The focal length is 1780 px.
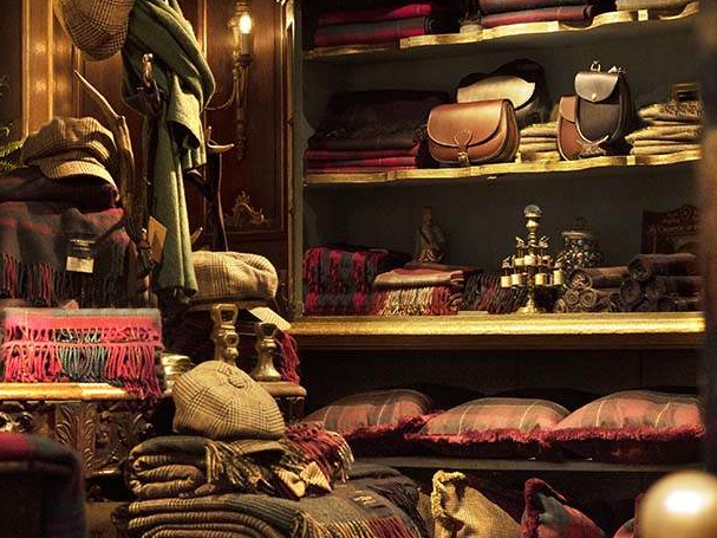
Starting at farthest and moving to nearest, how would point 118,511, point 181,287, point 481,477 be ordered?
1. point 481,477
2. point 181,287
3. point 118,511

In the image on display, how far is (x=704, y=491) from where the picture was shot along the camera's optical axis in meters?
0.74

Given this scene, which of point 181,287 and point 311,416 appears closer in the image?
point 181,287

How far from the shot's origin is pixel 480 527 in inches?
197

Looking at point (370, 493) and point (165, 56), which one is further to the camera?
point (165, 56)

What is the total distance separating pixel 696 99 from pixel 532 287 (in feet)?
2.46

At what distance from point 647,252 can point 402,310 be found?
78 cm

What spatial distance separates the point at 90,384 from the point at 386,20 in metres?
2.11

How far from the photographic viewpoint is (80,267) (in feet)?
14.0

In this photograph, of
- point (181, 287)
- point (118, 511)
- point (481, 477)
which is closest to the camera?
point (118, 511)

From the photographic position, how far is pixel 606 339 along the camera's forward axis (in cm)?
513

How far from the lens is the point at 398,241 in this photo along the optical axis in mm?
5959

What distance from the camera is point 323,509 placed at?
3619 mm

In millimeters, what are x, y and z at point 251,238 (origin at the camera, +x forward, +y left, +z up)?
(6130, 370, 106)

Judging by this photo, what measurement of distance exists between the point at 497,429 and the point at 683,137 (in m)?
1.01

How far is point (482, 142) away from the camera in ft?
18.1

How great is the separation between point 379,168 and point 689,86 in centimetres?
105

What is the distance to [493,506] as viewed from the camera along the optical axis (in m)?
5.06

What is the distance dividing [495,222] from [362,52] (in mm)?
706

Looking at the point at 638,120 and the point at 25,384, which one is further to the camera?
the point at 638,120

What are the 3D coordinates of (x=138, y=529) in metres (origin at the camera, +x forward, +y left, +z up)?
(3.70, 0.45, -0.54)

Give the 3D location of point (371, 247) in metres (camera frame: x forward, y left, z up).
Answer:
(5.92, -0.04, 0.07)

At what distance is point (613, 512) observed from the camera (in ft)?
17.2
